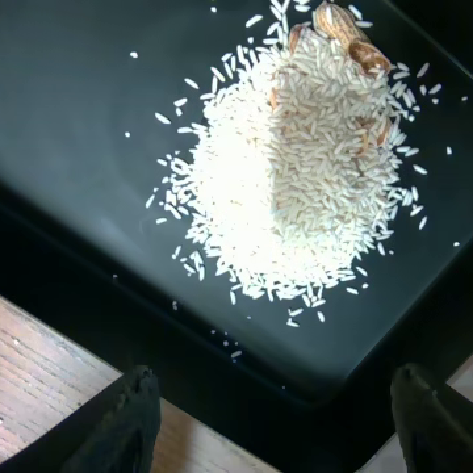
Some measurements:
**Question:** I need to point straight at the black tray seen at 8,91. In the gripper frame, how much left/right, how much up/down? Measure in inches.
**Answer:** The alignment correction needed for the black tray seen at 8,91 in gripper coordinates is 4.3 in left and 1.9 in up.

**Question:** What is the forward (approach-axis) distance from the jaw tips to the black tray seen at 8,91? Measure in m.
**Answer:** The axial distance from the jaws to the black tray seen at 8,91 is 0.115 m.

